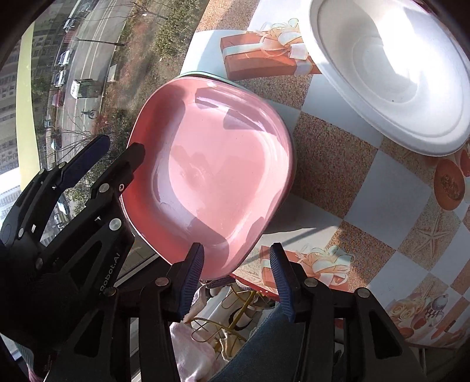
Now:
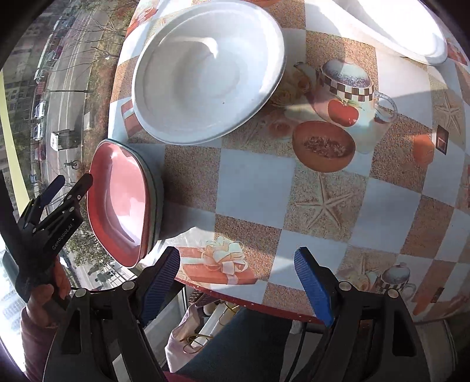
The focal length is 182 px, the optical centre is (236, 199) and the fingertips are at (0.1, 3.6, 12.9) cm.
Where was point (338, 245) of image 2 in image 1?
[423, 272]
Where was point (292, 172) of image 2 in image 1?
[426, 200]
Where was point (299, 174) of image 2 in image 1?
[429, 204]
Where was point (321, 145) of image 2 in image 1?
[449, 185]
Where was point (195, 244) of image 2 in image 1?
[296, 248]
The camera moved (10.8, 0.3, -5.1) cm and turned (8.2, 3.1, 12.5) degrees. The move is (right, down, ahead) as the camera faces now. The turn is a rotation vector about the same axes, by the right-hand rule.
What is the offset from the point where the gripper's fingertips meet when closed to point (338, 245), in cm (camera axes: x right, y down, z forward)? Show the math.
Same point in image 1: (423, 272)
Lens distortion: too large to triangulate
Depth ≈ 14.9 cm
Right of the camera ≈ 9.8 cm
Down from the camera ≈ 4.4 cm
Offset = (right, down, depth) − fingertips = (9.8, 4.4, 14.9) − (0.1, 3.6, 12.9) = (9.7, 0.8, 2.0) cm
Is that point where the fingertips would close? no
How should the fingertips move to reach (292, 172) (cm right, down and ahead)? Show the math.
Same point in image 1: (426, 200)
Lens distortion: too large to triangulate
Depth ≈ 14.9 cm
Right of the camera ≈ 4.9 cm
Down from the camera ≈ -2.3 cm
Offset = (right, down, depth) − fingertips = (4.9, -2.3, 14.9) − (0.1, 3.6, 12.9) = (4.8, -5.9, 2.0) cm
Is that point where the fingertips would close? no
